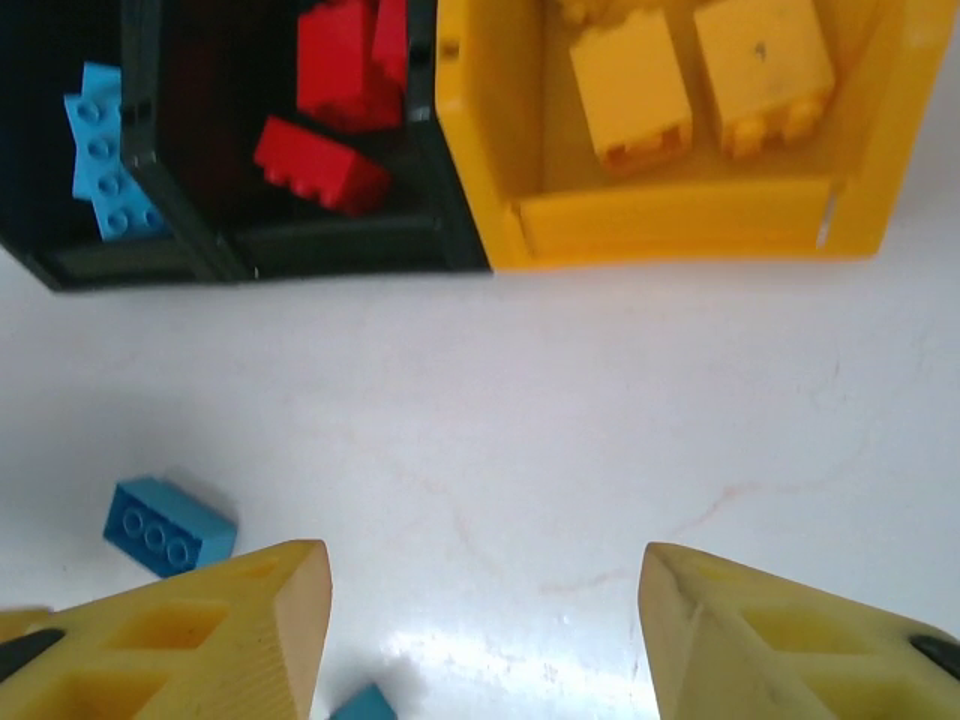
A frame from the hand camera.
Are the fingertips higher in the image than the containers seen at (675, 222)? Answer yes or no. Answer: no
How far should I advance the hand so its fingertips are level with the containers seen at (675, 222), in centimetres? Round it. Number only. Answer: 11
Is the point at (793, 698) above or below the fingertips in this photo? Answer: below
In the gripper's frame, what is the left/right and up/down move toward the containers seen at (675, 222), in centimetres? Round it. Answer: 6 right, 3 up
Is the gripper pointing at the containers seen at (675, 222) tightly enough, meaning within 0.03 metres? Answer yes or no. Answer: no
